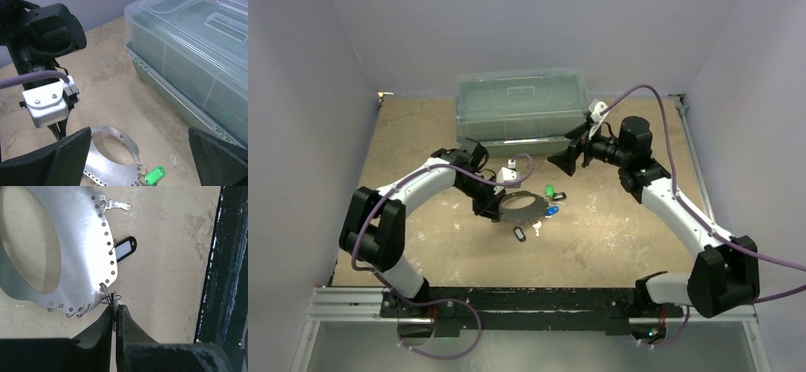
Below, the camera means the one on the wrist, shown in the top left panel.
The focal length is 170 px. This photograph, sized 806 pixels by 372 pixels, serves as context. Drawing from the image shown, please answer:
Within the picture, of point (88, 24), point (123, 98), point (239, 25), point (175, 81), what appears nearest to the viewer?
point (239, 25)

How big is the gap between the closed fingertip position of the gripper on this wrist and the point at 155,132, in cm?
27.4

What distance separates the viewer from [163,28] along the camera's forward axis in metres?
0.297

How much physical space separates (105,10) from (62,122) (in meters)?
0.571

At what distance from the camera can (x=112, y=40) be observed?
0.662m

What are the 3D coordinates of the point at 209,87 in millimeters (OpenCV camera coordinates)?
(131, -9, 245)

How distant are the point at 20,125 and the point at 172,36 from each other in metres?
0.470

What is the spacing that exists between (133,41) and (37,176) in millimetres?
370

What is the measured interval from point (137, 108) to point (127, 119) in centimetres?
4.2

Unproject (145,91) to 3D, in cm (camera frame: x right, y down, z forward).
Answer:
(6.4, -0.5, 48.6)

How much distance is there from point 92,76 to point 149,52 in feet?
0.847

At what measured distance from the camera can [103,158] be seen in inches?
15.39

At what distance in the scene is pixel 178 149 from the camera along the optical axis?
14.51 inches

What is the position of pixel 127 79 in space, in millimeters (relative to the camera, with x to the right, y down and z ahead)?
(11, -40, 525)

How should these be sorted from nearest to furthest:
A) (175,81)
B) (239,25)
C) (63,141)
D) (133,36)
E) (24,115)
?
(63,141) < (239,25) < (175,81) < (133,36) < (24,115)

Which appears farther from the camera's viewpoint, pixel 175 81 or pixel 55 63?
pixel 175 81

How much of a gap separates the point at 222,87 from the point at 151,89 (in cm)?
27.1

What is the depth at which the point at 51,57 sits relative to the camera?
279 millimetres

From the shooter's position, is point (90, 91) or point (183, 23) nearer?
point (183, 23)

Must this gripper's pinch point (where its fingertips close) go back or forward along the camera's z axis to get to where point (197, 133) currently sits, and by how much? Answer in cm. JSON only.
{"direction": "back", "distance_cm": 2.8}

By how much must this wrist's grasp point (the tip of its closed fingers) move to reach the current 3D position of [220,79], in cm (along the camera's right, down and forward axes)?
(11.9, -4.7, 7.0)

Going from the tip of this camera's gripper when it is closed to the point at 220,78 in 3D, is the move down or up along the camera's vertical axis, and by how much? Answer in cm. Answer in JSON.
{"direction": "up", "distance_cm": 4.9}

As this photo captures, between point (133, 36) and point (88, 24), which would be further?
point (88, 24)

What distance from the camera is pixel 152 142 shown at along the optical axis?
39.2 centimetres

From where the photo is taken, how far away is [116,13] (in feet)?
2.473

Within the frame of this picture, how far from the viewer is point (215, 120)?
0.271m

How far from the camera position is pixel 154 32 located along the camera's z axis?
1.021 feet
